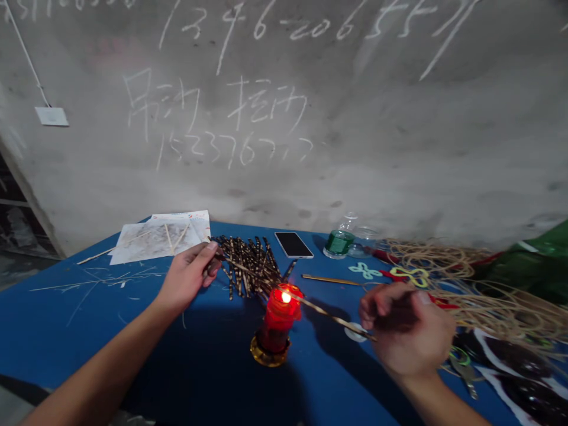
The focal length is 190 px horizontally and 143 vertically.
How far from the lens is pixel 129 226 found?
1.808 feet

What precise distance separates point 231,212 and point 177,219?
0.22 m

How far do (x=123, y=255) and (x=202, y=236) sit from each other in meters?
0.23

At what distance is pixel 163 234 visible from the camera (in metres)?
0.54

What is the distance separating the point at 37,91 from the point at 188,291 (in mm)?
996

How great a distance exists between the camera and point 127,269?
1.188ft

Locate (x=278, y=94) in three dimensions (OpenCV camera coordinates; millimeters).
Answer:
(-19, -445, 537)

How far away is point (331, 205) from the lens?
2.428 feet

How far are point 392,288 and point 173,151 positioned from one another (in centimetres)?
73.9

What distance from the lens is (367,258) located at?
612mm

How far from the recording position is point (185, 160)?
2.019 ft

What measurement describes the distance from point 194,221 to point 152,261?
303 mm

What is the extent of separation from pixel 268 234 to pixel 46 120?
98.7cm

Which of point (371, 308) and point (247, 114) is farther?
point (247, 114)

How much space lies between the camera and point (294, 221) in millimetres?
765

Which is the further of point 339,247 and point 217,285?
point 339,247

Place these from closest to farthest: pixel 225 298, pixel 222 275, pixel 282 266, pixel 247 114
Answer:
pixel 225 298 < pixel 222 275 < pixel 282 266 < pixel 247 114

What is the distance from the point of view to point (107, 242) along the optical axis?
1.453 feet

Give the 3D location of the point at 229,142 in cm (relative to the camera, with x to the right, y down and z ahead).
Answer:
(-18.2, -31.4, 59.1)

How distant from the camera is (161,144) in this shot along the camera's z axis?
22.59 inches

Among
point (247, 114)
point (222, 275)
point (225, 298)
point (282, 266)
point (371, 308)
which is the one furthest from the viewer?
point (247, 114)

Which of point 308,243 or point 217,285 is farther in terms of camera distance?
point 308,243

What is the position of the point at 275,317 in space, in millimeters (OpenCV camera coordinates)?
(-12, 163, 222)
